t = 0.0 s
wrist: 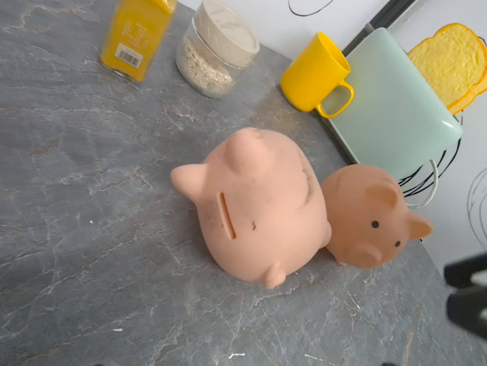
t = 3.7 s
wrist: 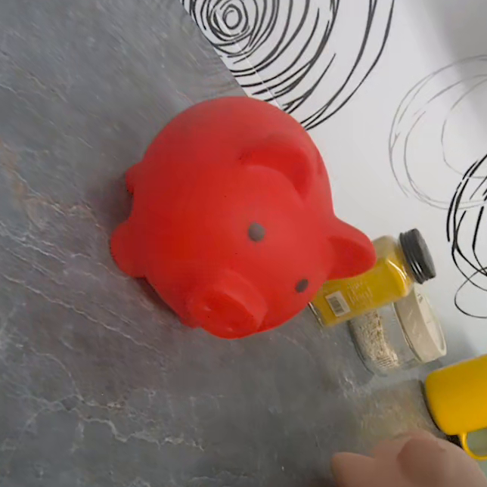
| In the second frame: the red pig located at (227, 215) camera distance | 21.2 centimeters. |
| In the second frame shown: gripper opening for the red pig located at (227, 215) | 10.0 centimeters. |
